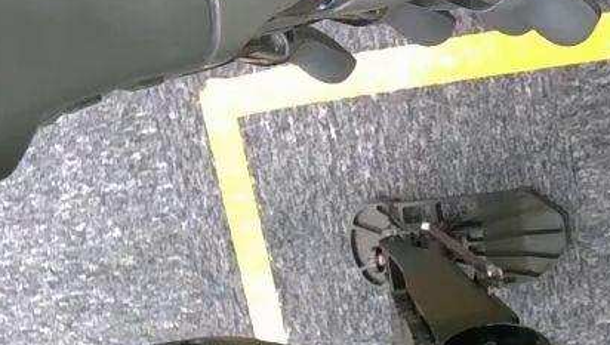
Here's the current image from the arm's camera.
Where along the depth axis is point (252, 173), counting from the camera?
I'd say 83.2 cm.

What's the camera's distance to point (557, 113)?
Close to 63.7 cm.

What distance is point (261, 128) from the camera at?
81.1 cm.

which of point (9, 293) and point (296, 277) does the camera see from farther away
Probably point (9, 293).

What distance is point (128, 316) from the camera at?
It's 98.9 cm away.

